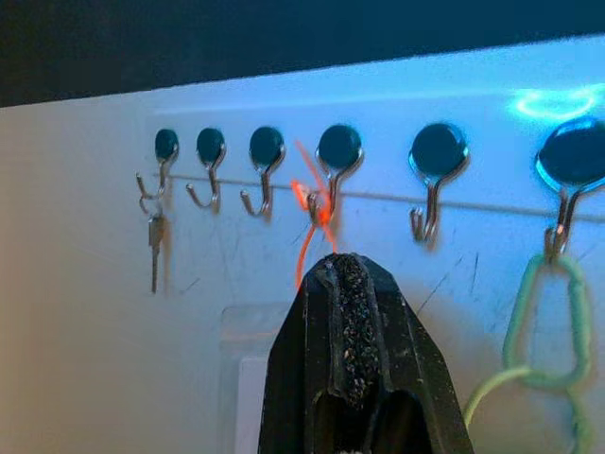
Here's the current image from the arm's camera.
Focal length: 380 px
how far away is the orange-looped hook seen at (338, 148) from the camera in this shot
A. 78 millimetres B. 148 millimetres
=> B
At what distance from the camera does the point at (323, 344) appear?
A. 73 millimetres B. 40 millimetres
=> A
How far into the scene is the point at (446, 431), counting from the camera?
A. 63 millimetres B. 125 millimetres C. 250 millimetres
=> A
